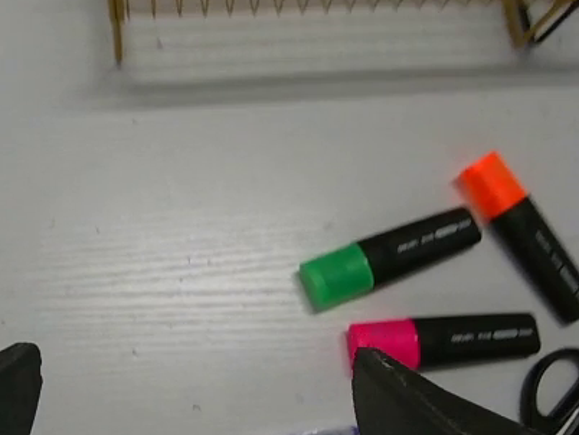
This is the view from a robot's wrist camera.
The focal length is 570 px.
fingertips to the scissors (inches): 10.0
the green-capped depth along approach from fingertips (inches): 4.5
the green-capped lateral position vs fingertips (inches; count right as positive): 2.7
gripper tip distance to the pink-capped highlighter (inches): 7.4
